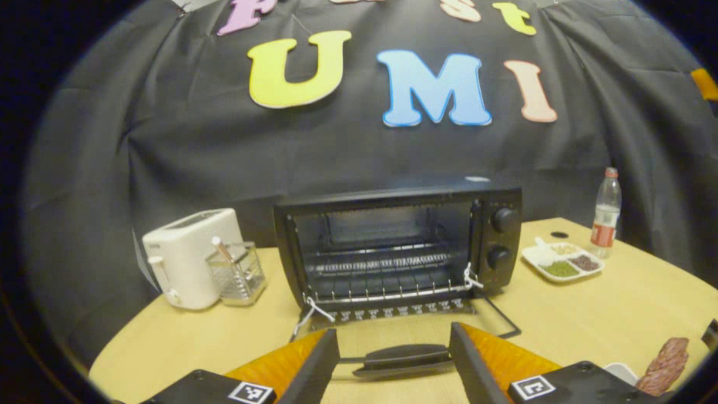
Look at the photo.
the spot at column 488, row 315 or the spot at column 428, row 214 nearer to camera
spot at column 488, row 315
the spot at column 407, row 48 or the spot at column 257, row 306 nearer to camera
spot at column 257, row 306
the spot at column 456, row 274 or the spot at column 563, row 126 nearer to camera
spot at column 456, row 274
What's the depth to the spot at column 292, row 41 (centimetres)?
66.0
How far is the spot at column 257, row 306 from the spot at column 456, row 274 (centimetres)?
38.0
